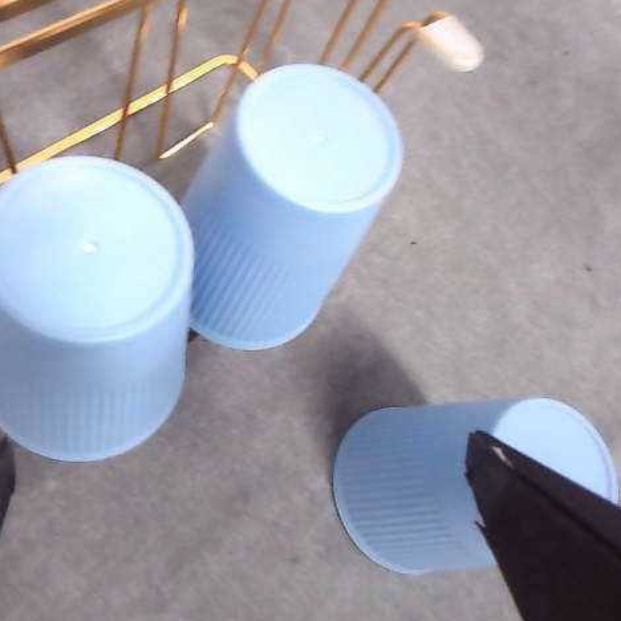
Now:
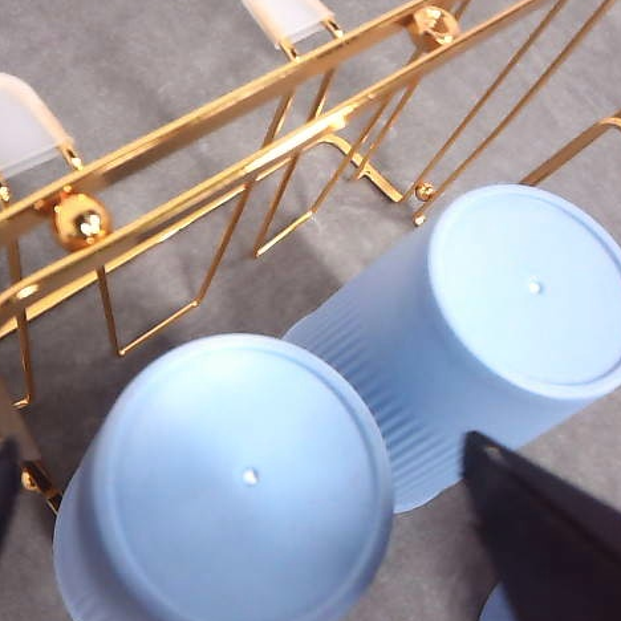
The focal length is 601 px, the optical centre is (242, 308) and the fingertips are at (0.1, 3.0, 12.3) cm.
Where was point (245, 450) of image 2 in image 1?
[88, 230]
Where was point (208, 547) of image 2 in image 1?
[57, 285]
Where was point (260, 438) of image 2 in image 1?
[100, 224]
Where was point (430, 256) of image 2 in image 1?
[239, 114]
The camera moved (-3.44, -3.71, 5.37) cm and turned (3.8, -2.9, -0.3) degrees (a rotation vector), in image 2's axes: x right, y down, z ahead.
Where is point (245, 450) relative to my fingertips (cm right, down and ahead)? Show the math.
In image 1: (88, 230)
Lens distortion: small
Without the rotation = (88, 230) rotated by (-3.8, 2.9, 0.3) degrees = (121, 270)
Disparity in y = 270 - 450 = -180 px
Pixels from centre = 270 - 308 = -38 px
Depth = (focal length * move down - pixels from centre * move ahead) / disparity = (601 * (-3.71) - (-38) * 5.37) / (-180) = (-2229.71 - (-204.06)) / (-180) = -2025.65 / (-180) = 11.3 cm
Right of the camera = (x - centre x) * depth / focal length = (245 - 242) * 11.3 / 601 = 0.1 cm
Down from the camera = (y - centre y) * depth / focal length = (450 - 308) * 11.3 / 601 = 2.7 cm
From the fingertips = (right, down, depth) - fingertips = (0.1, 2.7, 11.3) - (0.1, 3.0, 12.3) = (0.0, -0.3, -1.0) cm
If I closed now, would that point be between the fingertips? yes
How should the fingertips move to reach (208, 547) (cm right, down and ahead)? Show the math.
In image 1: (57, 285)
Lens distortion: small
Without the rotation = (57, 285) rotated by (-3.8, 2.9, 0.3) degrees = (90, 324)
Disparity in y = 324 - 547 = -223 px
Pixels from centre = 324 - 308 = 16 px
Depth = (focal length * move down - pixels from centre * move ahead) / disparity = (601 * (-3.71) - 16 * 5.37) / (-223) = (-2229.71 - 85.92) / (-223) = -2315.63 / (-223) = 10.4 cm
Right of the camera = (x - centre x) * depth / focal length = (208 - 242) * 10.4 / 601 = -0.6 cm
Down from the camera = (y - centre y) * depth / focal length = (547 - 308) * 10.4 / 601 = 4.1 cm
From the fingertips = (right, down, depth) - fingertips = (-0.6, 4.1, 10.4) - (0.1, 3.0, 12.3) = (-0.7, 1.1, -1.9) cm
If I closed now, would that point be between the fingertips? yes
